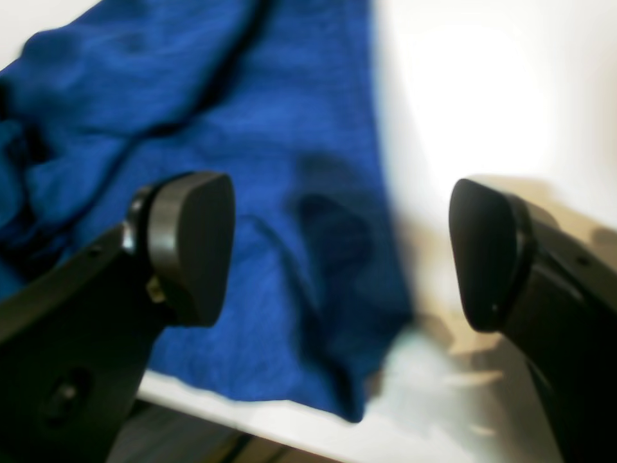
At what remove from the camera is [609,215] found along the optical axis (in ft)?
0.30

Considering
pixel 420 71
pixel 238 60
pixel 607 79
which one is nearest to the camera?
pixel 607 79

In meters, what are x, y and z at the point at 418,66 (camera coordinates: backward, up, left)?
(-0.114, 0.055, -0.037)

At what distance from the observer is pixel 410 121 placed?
0.392 feet

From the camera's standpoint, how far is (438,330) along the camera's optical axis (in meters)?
0.13

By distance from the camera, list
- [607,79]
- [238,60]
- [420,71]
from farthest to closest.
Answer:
[238,60] > [420,71] > [607,79]

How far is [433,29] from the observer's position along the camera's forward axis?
0.11m

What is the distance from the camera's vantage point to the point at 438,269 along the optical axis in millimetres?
123

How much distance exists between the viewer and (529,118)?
0.321 feet

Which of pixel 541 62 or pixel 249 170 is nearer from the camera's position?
pixel 541 62

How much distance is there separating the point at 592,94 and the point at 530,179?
0.087ft

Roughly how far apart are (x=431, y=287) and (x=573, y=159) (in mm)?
60

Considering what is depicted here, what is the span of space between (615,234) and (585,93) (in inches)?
1.56

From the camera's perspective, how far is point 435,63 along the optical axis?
0.11 metres

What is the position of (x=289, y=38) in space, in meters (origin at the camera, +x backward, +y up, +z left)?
(-0.143, 0.078, 0.007)

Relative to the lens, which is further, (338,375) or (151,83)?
(151,83)

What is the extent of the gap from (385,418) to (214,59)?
173mm

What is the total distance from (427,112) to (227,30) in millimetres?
96

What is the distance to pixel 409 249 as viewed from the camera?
0.13 meters

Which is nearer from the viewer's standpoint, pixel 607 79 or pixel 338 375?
pixel 607 79

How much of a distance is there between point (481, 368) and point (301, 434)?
104mm

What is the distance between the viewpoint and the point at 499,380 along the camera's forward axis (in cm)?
11.6

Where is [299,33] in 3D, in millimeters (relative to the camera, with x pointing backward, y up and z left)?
(-140, 78, 3)
